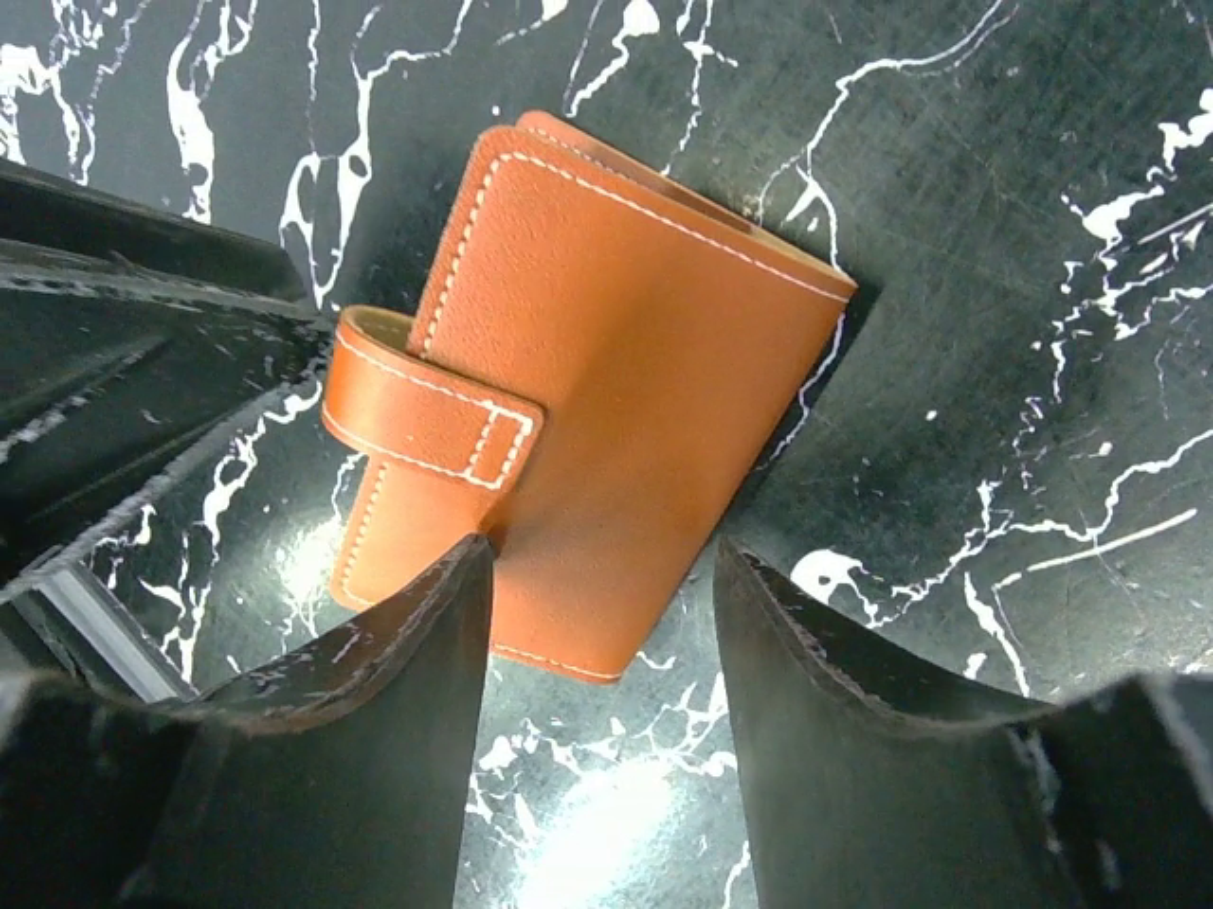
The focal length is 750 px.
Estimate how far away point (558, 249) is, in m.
0.122
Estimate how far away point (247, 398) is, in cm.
15.4
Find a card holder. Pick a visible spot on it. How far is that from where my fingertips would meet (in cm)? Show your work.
Where the fingertips would meet: pixel (605, 559), depth ≈ 14.9 cm
Card holder: pixel (603, 355), depth ≈ 13.2 cm
Forward = object depth − fingertip depth = 13.2 − 14.9 = -1.7 cm
Right of the fingertips ≈ 0.0 cm
Down from the fingertips ≈ -3.8 cm
Distance = √(forward² + right² + down²) = √((-1.7)² + 0.0² + (-3.8)²) = 4.2 cm
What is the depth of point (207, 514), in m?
0.246
